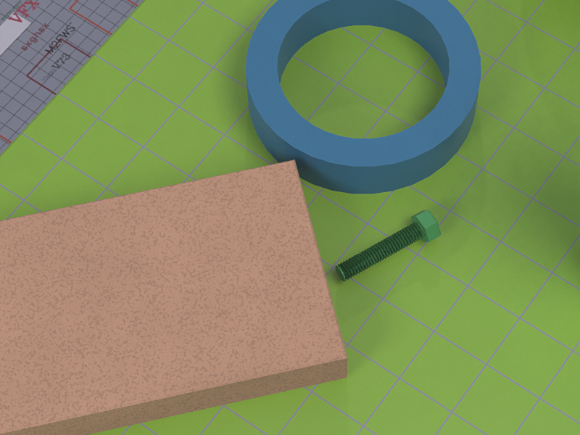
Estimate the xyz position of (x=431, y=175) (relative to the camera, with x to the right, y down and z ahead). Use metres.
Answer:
(0.063, -0.018, 0.721)

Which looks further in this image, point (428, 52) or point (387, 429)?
point (428, 52)

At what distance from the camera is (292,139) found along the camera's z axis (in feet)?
2.306

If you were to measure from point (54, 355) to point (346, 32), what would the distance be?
0.211m

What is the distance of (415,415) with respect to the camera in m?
0.668

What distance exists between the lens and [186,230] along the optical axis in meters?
0.685

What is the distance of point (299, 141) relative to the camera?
2.304 feet

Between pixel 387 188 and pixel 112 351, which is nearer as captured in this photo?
pixel 112 351

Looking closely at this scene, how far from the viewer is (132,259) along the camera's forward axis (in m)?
0.679

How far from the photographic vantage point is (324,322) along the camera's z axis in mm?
664

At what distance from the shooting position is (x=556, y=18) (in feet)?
2.491

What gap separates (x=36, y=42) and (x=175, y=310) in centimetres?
87.2

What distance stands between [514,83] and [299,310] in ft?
0.520

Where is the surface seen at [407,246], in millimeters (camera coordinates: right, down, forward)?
(50, 13, 699)

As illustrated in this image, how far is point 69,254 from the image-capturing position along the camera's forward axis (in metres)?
0.681

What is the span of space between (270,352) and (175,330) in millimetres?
40

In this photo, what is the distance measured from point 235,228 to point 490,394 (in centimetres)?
12.6

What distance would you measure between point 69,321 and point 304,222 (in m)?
0.106

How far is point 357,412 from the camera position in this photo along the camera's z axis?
0.669m

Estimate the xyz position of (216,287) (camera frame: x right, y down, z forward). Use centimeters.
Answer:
(-3.0, 2.9, 67.2)

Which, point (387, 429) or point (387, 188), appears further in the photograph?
point (387, 188)
